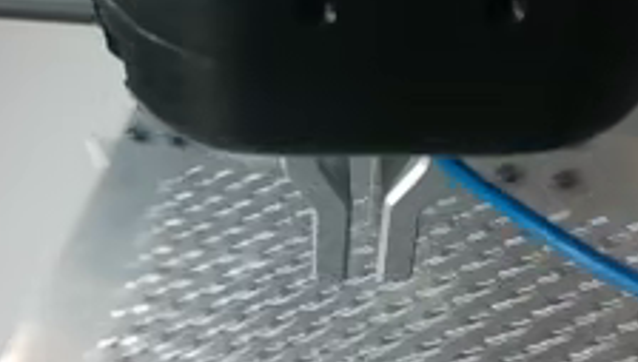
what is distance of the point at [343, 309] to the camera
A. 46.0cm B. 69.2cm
A.
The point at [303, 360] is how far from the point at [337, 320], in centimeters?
2.8cm
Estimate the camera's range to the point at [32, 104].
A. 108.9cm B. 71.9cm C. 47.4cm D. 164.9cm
D.
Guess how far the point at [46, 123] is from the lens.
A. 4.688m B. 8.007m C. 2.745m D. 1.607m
D.
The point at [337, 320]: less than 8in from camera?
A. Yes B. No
B.
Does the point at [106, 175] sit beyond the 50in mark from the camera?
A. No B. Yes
A.
